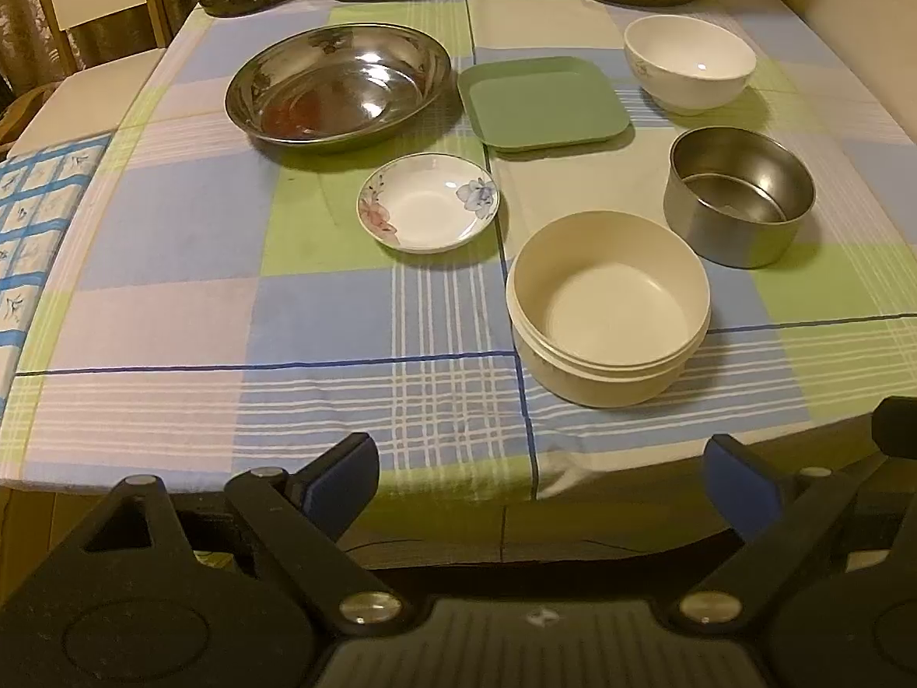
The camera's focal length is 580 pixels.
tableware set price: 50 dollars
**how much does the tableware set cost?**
50 dollars

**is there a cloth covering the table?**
yes, a checked cloth covers the table.

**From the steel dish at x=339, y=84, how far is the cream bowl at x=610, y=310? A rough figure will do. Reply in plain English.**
Around 36 centimetres.

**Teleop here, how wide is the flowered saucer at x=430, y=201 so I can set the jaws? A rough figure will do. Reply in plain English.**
I'd say 11 centimetres.

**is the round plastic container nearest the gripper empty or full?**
empty

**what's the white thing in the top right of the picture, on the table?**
bowl

